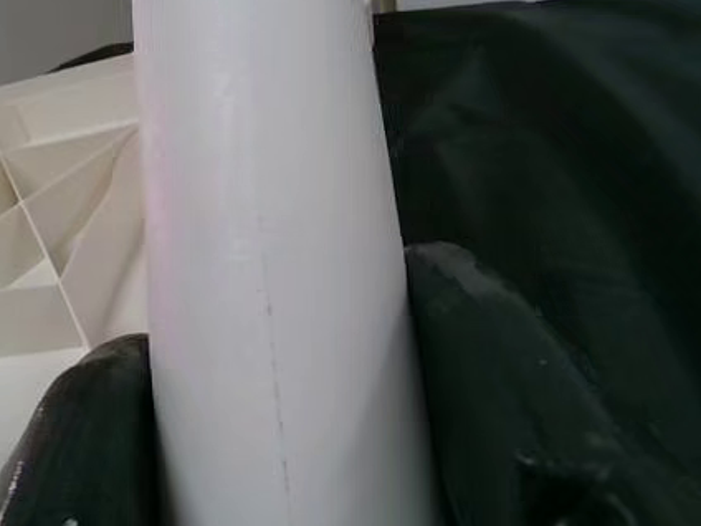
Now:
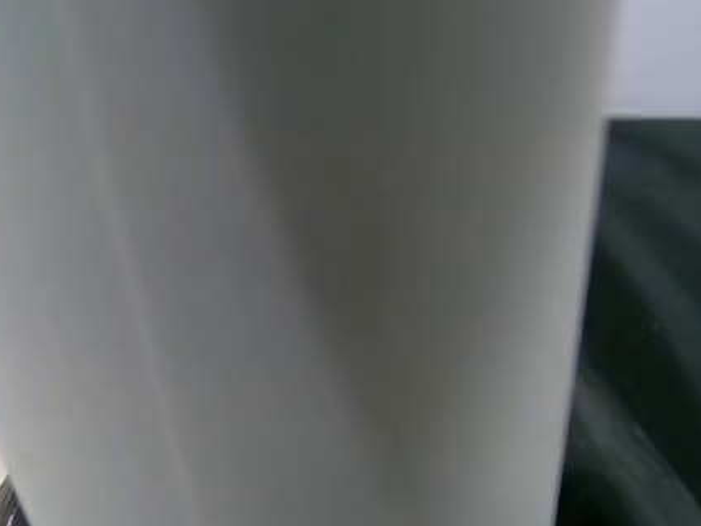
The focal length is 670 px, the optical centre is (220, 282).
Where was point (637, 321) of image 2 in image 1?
[642, 154]
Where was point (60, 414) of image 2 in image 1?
out of view
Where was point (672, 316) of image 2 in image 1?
[678, 148]
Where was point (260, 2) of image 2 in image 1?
out of view
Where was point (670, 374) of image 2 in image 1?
[676, 193]
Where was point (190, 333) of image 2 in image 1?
out of view
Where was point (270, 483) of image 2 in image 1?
out of view
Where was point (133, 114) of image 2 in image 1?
out of view
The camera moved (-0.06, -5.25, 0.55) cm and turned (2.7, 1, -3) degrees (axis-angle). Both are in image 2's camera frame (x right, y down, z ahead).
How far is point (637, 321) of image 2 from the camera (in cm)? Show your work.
Match in image 1: (642, 154)
Lens distortion: small
Corrected for the turn = (642, 154) rotated by (-2.7, -1, 3) degrees = (628, 209)
Disparity in y = 209 - 321 = -112 px
Pixels from centre = 209 - 282 = -73 px
Depth = (focal length * move down - pixels from centre * move ahead) / disparity = (670 * (-5.25) - (-73) * 0.55) / (-112) = (-3517.5 - (-40.15)) / (-112) = -3477.35 / (-112) = 31.0 cm
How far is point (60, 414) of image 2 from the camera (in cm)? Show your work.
Match in image 1: out of view, so can't triangulate
Estimated depth ≈ 5.6 cm
